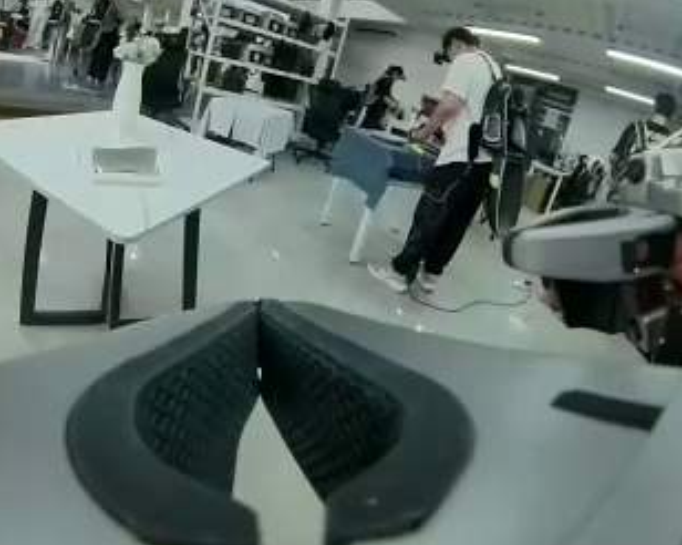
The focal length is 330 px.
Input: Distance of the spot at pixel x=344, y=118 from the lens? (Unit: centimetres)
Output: Roughly 412 centimetres
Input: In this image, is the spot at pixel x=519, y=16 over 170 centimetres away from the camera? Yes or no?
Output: Yes
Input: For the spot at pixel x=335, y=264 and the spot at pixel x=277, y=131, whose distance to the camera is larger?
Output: The spot at pixel x=277, y=131
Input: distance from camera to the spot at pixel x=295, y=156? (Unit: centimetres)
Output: Roughly 410 centimetres
